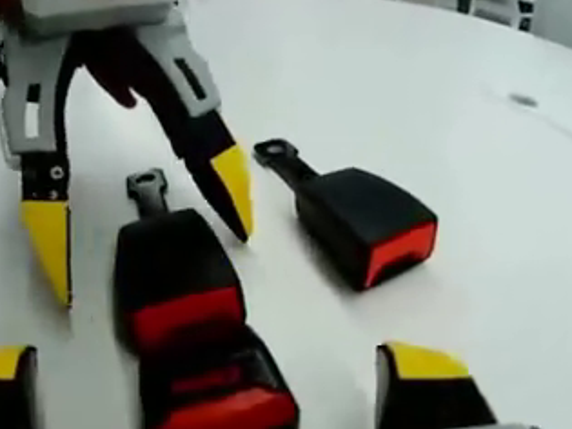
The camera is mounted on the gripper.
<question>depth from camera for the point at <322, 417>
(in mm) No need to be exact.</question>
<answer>approximately 132 mm</answer>
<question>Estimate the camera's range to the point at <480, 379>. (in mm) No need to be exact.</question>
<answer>approximately 140 mm</answer>
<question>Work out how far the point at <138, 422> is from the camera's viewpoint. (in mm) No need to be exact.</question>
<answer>approximately 125 mm</answer>
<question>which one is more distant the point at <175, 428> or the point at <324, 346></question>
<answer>the point at <324, 346></answer>
